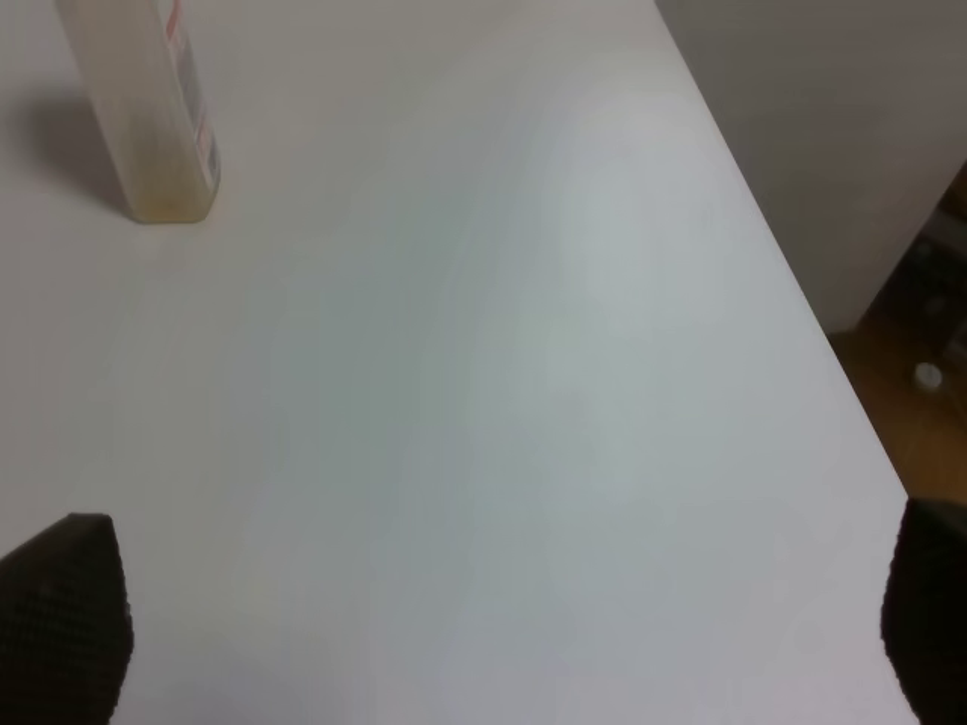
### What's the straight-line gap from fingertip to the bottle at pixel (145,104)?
0.375 meters away.

